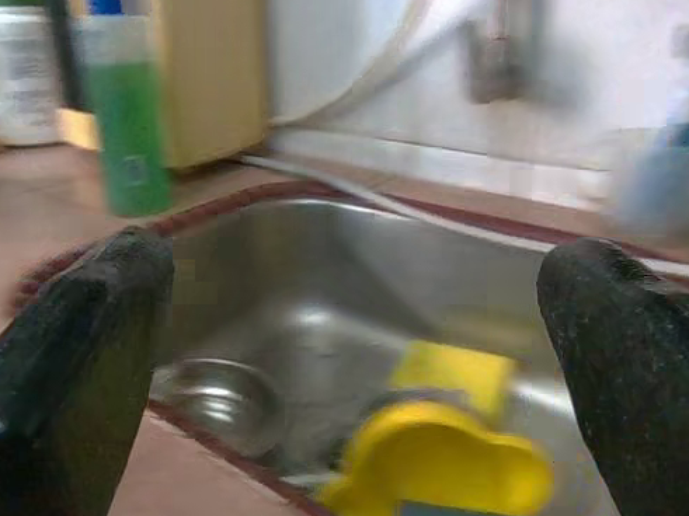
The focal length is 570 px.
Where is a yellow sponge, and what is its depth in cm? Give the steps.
Location: (434, 366)
Edge pixels: (406, 356), (506, 394)
Size in pixels = √((506 - 406)² + (394 - 356)²) = 107 px
Physical size ≈ 9.3 cm
Depth = focal length · physical size / size in pixels = 570 · 9.3 / 107 = 49.5 cm
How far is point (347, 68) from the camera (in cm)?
61.9
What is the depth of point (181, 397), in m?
0.497
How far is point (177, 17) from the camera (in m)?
0.540
